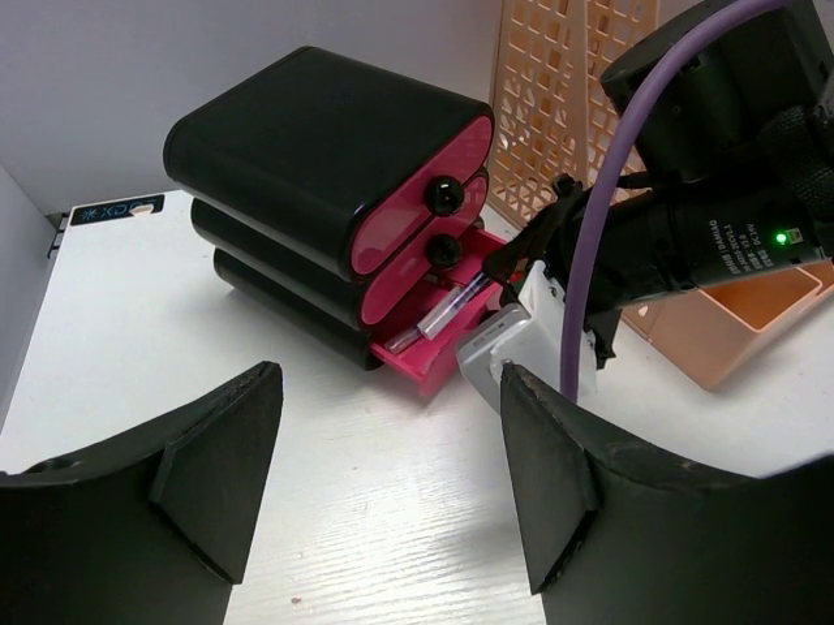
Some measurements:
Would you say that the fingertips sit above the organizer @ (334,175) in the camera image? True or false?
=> False
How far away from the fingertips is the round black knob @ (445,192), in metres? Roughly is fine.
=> 0.25 metres
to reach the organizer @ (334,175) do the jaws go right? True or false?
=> False
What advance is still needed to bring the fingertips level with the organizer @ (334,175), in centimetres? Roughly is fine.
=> 22 centimetres
